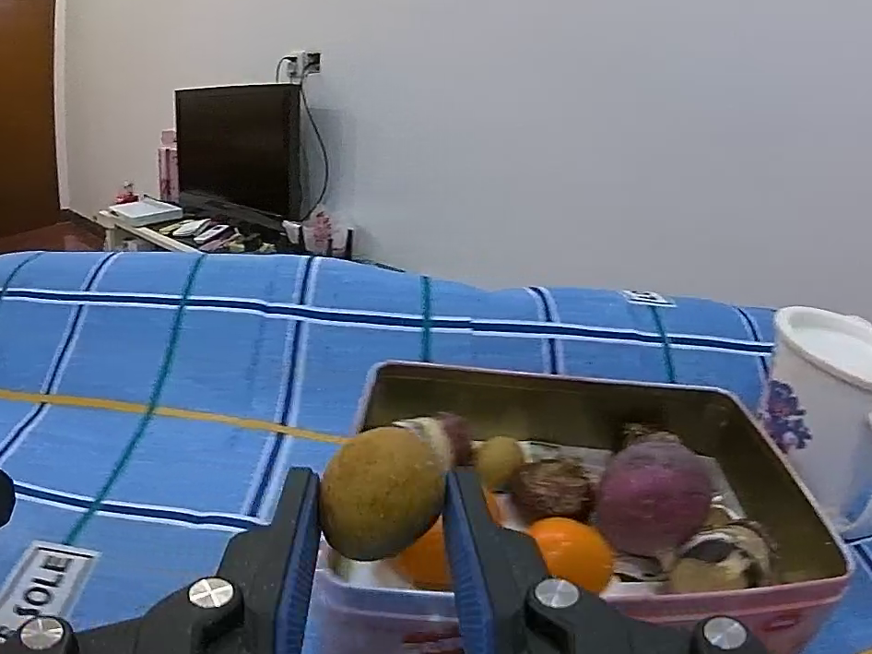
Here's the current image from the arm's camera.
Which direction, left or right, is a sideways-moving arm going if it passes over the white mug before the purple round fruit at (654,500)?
left
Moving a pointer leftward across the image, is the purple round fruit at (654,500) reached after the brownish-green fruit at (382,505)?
no
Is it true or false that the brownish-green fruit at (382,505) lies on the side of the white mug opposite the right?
true
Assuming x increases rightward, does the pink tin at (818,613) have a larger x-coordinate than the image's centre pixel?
yes
